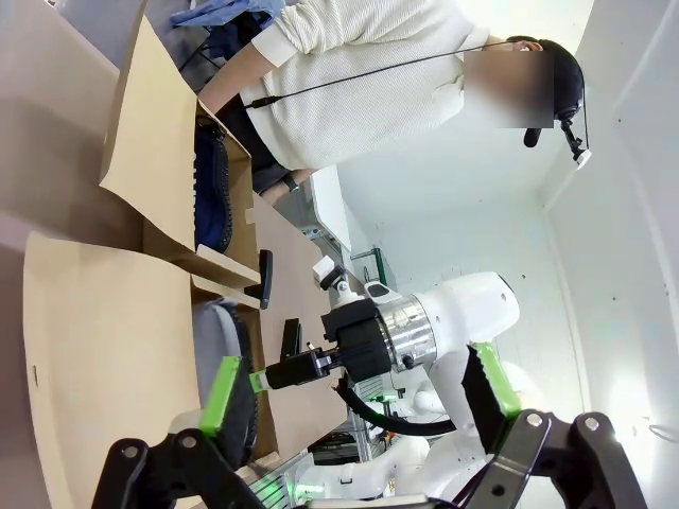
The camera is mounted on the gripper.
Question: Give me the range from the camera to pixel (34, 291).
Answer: 227 mm or so.

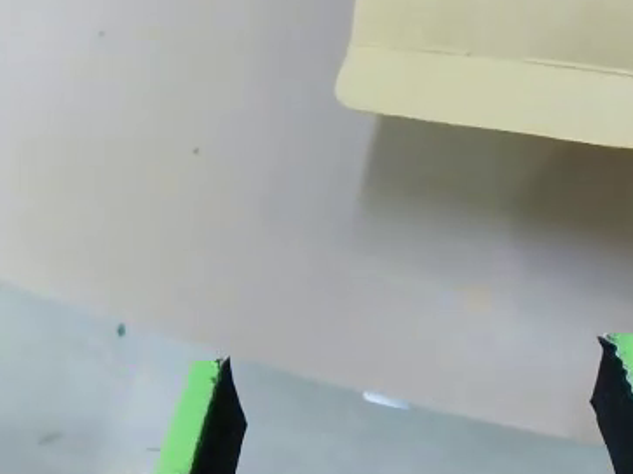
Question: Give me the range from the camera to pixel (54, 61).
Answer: 310 mm or so.

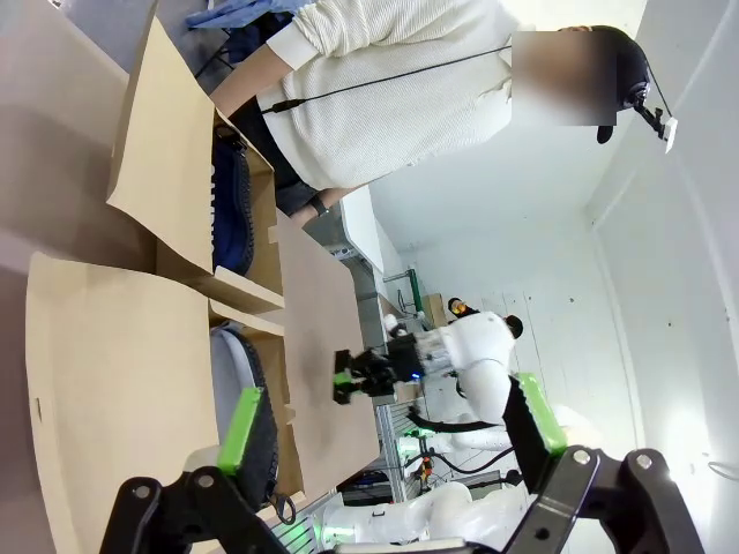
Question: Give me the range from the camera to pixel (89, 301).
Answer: 271 mm or so.

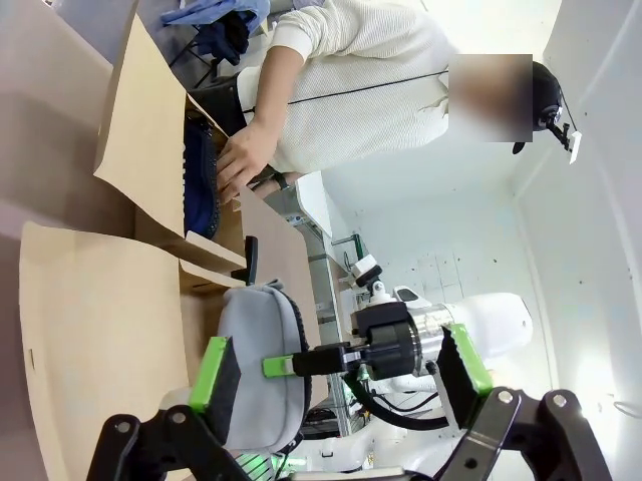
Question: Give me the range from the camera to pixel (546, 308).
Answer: 3186 mm or so.

